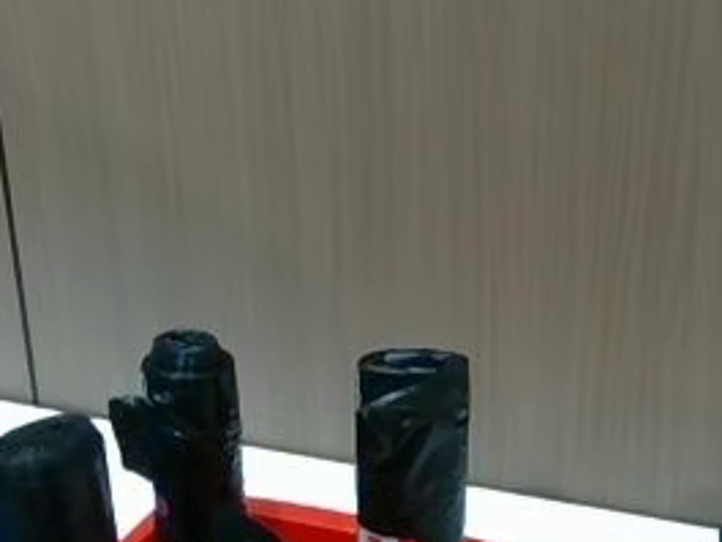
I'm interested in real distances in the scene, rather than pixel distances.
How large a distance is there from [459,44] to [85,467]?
1.007 feet

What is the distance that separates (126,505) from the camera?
0.661 m

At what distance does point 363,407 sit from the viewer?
432mm

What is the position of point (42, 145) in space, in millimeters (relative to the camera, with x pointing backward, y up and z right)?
(-703, 80, -201)

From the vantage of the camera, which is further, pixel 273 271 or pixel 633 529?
pixel 273 271

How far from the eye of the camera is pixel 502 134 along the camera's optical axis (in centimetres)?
57.9

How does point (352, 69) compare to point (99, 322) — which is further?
point (99, 322)

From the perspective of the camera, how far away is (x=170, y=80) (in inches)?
25.61

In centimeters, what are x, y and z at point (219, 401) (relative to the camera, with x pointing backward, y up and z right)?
(-46.1, -5.5, -5.8)

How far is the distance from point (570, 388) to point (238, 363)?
0.216 m

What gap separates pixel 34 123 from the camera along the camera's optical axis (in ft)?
2.294

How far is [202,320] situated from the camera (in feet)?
2.289

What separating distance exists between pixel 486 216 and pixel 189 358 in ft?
0.680

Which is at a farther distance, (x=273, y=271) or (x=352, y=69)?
(x=273, y=271)

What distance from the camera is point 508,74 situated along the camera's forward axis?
1.860ft

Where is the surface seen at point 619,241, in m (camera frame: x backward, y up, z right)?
(-0.572, 0.016, 0.141)

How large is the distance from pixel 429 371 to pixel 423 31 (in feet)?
0.754

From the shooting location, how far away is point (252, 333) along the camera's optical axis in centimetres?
68.7

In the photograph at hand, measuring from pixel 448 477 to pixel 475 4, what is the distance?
0.852 ft

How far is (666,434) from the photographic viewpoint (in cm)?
59.8

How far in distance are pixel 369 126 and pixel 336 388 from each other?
16.9cm

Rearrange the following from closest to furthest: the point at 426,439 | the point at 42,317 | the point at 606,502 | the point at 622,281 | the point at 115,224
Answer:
1. the point at 426,439
2. the point at 622,281
3. the point at 606,502
4. the point at 115,224
5. the point at 42,317

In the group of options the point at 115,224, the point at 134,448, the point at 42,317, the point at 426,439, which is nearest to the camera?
the point at 426,439
